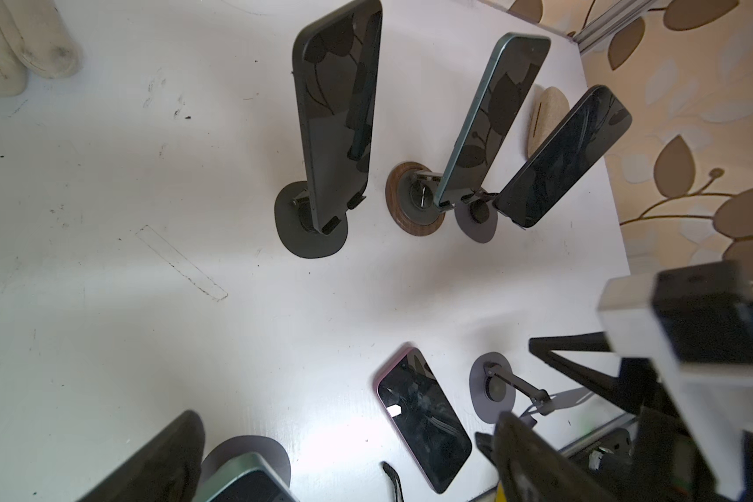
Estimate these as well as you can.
How long is it, the phone at (410, 392) in metres?
Approx. 0.145 m
What's the depth of the phone at (410, 392) in this frame in metres?
Approx. 0.325 m
